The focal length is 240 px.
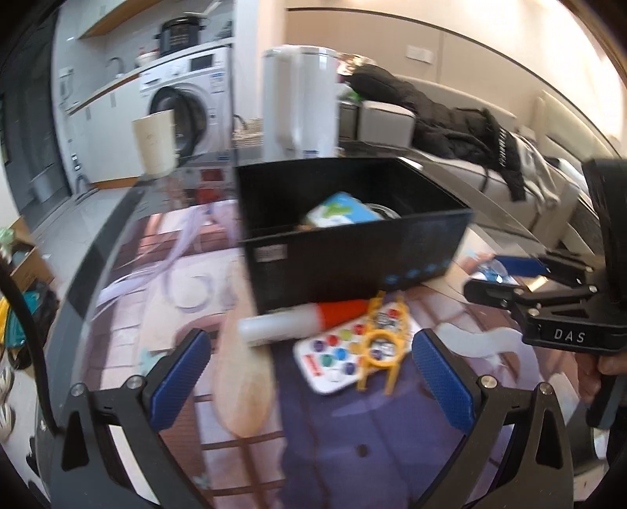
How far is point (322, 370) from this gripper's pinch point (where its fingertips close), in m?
0.03

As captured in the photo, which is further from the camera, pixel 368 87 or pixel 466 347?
pixel 368 87

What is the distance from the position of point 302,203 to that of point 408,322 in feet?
0.50

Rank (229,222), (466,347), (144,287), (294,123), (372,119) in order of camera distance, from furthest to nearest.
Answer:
(372,119) > (294,123) > (229,222) > (144,287) > (466,347)

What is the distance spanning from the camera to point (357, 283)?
0.531 feet

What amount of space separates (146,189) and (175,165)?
3.69 inches

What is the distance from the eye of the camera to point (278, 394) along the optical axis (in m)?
0.13

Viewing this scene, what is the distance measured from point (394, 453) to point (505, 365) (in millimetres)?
114

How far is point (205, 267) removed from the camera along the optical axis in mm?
204

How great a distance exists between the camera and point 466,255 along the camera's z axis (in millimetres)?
230

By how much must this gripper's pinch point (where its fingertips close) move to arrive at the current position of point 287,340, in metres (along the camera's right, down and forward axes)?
(-0.017, 0.019, 0.024)

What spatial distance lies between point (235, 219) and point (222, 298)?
116 millimetres

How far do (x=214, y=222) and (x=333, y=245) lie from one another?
180 mm

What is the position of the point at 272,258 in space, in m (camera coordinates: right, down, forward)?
(-0.021, -0.001, 0.124)

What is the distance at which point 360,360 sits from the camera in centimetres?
13.7

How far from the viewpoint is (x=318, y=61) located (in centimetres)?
28.5

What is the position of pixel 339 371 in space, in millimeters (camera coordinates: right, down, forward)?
(16, 66, 132)

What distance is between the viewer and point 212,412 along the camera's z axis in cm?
11.2

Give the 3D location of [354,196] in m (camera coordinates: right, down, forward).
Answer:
(0.046, -0.069, 0.252)

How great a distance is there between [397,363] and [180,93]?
1256 mm

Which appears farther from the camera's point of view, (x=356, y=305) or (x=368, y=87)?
(x=368, y=87)

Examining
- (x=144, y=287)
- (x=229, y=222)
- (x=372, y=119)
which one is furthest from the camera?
(x=372, y=119)

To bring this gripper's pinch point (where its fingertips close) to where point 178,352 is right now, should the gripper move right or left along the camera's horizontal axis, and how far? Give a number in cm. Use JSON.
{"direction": "left", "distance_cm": 5.4}

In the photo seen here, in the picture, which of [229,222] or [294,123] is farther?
[294,123]

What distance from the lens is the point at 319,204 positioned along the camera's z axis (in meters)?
0.24

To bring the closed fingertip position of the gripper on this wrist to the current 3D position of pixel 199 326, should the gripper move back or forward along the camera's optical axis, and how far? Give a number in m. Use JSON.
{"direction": "forward", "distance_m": 0.026}

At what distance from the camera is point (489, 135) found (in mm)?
829
